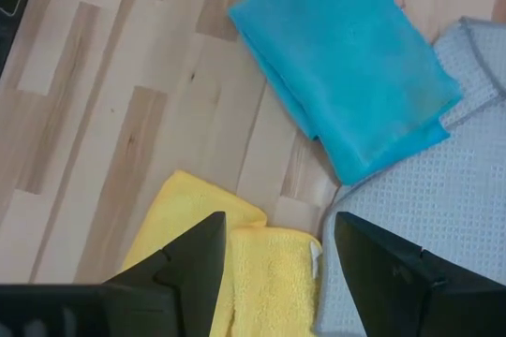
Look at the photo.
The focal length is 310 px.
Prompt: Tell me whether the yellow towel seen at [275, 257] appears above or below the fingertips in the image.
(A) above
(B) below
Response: B

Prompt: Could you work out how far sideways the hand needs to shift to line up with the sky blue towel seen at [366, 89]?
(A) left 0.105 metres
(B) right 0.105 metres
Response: B

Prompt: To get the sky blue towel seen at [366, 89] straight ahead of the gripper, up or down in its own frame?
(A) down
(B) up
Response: B

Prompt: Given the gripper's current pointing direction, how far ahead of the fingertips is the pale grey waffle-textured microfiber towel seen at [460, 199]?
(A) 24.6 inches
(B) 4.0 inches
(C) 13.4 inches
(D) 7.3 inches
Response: D

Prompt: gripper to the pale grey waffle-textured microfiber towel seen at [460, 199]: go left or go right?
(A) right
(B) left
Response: A

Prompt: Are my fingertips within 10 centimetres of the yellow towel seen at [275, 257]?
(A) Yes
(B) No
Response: B

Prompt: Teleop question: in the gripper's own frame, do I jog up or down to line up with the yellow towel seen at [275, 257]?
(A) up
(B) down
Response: B

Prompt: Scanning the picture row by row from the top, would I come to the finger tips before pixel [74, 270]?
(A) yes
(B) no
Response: A

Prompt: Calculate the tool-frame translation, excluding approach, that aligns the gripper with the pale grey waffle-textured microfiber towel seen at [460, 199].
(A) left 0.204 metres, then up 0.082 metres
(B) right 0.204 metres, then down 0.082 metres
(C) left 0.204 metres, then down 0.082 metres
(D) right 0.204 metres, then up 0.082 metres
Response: B

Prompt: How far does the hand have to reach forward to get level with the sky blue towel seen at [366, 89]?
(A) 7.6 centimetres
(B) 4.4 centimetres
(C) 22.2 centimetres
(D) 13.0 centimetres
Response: C

